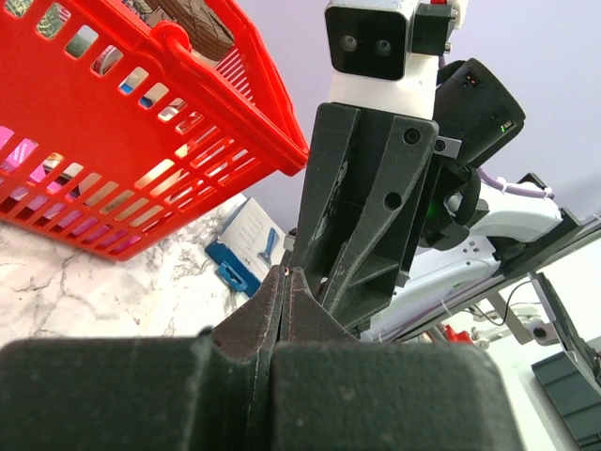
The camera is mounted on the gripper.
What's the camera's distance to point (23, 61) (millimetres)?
about 216 millimetres
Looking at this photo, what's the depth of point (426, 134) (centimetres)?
about 17.2 centimetres
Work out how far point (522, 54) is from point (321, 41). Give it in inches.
about 13.6 inches
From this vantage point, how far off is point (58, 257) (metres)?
about 0.349 metres
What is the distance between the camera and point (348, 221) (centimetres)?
about 20.8 centimetres
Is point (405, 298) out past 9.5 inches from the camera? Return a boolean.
true
